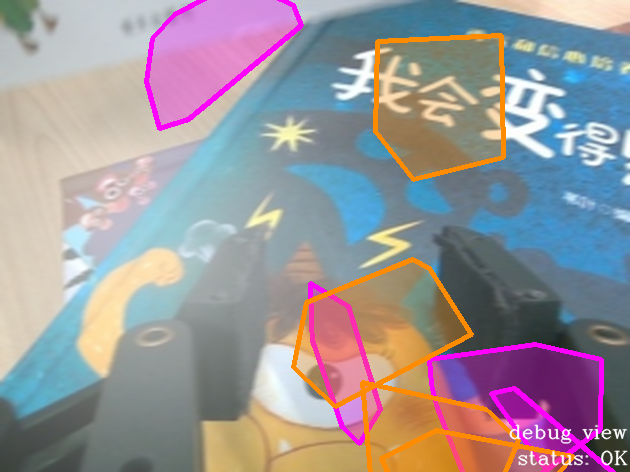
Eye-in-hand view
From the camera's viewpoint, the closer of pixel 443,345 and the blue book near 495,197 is pixel 443,345.
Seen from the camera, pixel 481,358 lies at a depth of 3 in.
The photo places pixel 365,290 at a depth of 4 in.
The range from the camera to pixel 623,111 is 6 in.
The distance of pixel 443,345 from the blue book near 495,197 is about 2 in.
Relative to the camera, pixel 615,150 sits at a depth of 5 in.
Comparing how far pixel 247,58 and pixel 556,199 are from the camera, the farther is pixel 247,58.
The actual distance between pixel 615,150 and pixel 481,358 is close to 4 in.
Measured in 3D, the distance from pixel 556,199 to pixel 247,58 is 6 in.
